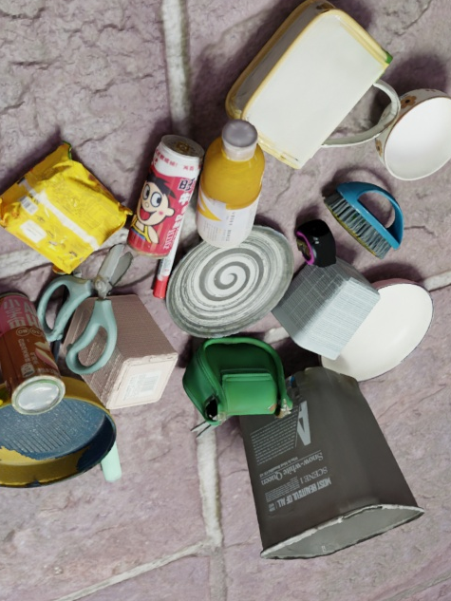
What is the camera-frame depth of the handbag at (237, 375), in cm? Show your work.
Edges: (182, 381), (286, 381)
True size across the line of sight ~ 13.9 cm
Size in pixels = 286 - 182 = 104 px
Focal length ~ 870 px
Depth = focal length * true size / size in pixels = 870 * 13.9 / 104 = 116.3 cm
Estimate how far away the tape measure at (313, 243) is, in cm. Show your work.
Edges: (316, 218), (316, 266)
True size across the line of sight ~ 6.0 cm
Size in pixels = 266 - 218 = 48 px
Depth = focal length * true size / size in pixels = 870 * 6.0 / 48 = 108.8 cm
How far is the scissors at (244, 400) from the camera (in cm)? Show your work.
Edges: (192, 428), (288, 405)
True size across the line of sight ~ 14.6 cm
Size in pixels = sqrt((288 - 192)**2 + (428 - 405)**2) = 99 px
Depth = focal length * true size / size in pixels = 870 * 14.6 / 99 = 128.3 cm
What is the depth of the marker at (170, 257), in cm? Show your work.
Edges: (183, 215), (161, 299)
True size across the line of sight ~ 10.4 cm
Size in pixels = sqrt((183 - 161)**2 + (299 - 215)**2) = 87 px
Depth = focal length * true size / size in pixels = 870 * 10.4 / 87 = 104.0 cm
